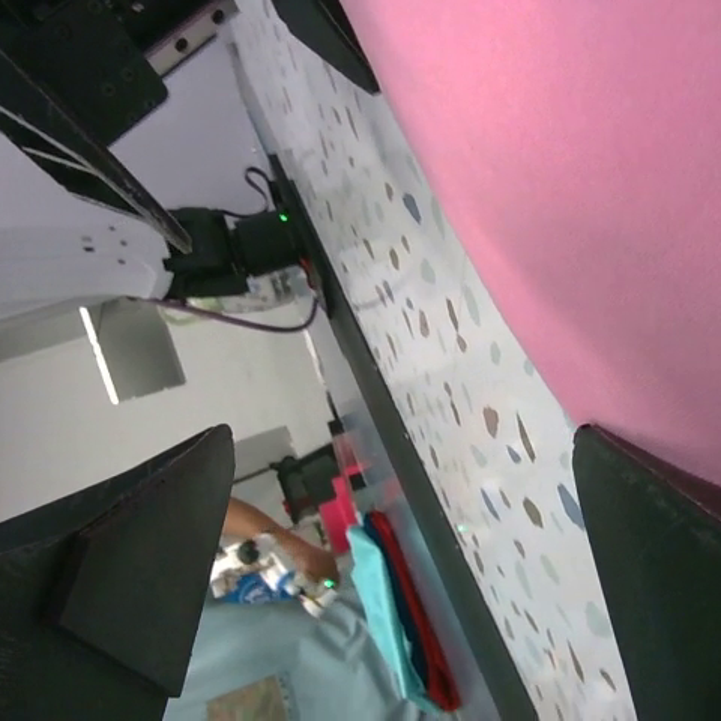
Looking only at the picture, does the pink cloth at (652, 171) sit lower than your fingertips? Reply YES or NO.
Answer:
NO
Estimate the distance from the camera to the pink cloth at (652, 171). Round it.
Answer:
About 4 inches
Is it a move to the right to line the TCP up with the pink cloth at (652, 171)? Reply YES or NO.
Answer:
YES
